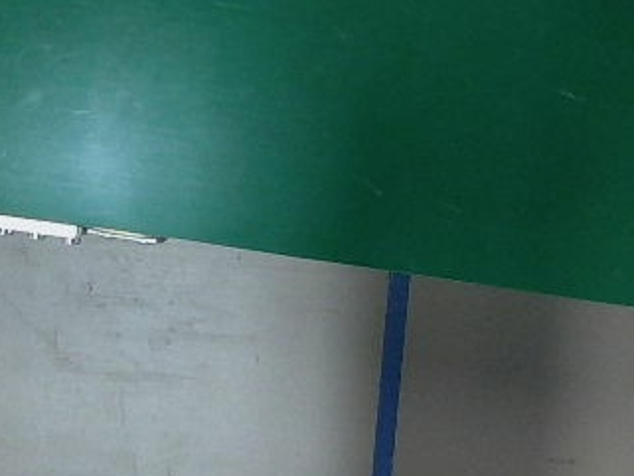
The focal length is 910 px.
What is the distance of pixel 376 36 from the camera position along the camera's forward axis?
14.41 inches

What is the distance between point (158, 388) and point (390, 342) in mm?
117

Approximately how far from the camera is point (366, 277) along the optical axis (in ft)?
1.473

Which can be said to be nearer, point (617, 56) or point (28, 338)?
point (617, 56)

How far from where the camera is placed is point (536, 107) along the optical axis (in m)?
0.371

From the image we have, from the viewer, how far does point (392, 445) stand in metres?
0.463

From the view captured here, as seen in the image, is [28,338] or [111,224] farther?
[28,338]

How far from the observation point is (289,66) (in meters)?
0.367

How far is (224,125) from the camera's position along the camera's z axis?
37.0 cm

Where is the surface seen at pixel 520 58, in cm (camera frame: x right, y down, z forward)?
(8.1, -7.2, 36.8)

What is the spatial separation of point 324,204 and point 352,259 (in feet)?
0.083

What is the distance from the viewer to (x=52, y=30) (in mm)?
364

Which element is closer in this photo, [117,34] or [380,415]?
[117,34]

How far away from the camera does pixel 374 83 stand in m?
0.369

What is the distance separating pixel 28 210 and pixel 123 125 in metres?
0.054

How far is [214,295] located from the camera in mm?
451

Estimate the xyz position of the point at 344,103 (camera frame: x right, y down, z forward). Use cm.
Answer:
(1.1, -5.5, 37.0)

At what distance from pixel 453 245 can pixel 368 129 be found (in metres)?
0.059

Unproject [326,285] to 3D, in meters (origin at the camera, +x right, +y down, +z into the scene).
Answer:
(0.005, 0.023, 0.450)

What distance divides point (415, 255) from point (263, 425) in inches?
5.42

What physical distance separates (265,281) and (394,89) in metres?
0.127
